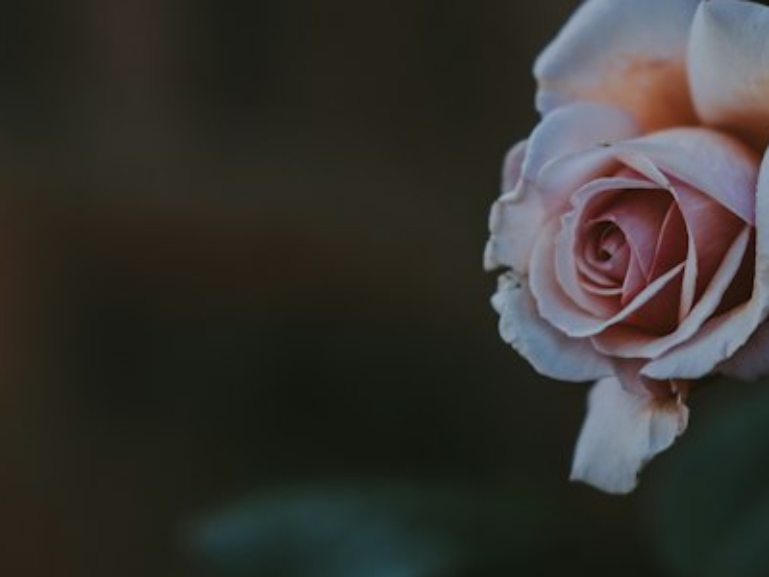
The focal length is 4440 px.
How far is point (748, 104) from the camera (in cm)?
64.3
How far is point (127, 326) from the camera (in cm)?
111.2
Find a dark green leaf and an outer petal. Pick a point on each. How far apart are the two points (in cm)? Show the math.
Dark green leaf: at (366, 541), depth ≈ 74.5 cm
Outer petal: at (766, 270), depth ≈ 62.0 cm
Gap across the image ≈ 8.2 cm
Depth gap = 74.5 − 62.0 = 12.5 cm
Straight-line distance = √(gap across the image² + depth gap²) = √(8.2² + 12.5²) = 14.9 cm
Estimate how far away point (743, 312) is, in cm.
62.3
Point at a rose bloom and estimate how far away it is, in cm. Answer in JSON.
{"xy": [677, 206], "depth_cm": 63.2}
